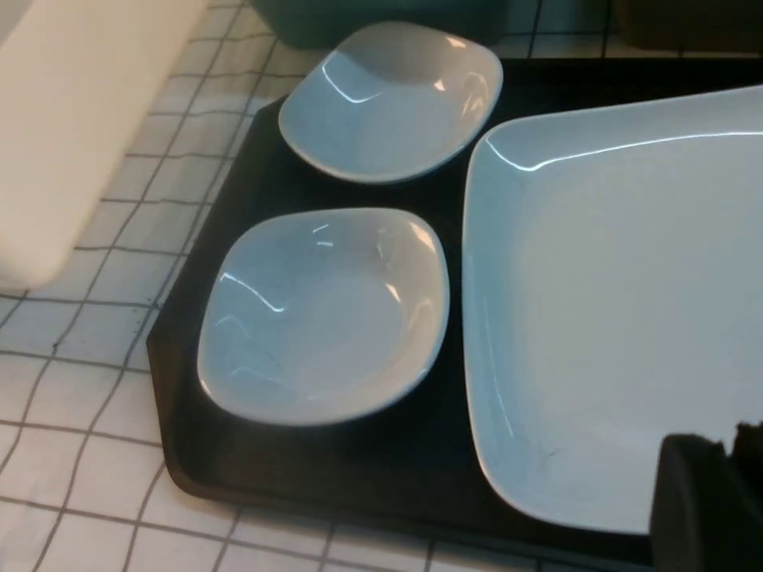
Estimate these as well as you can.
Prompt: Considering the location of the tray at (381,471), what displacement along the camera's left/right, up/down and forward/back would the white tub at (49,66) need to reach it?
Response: right by 0.200 metres; down by 0.220 metres; back by 0.070 metres

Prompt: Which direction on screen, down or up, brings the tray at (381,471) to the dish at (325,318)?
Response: up

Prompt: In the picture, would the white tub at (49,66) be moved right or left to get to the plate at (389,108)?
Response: right

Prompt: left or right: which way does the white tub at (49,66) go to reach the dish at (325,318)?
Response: right

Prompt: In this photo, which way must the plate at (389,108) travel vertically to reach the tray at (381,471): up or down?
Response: down

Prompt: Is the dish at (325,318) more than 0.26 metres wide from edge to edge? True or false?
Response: false

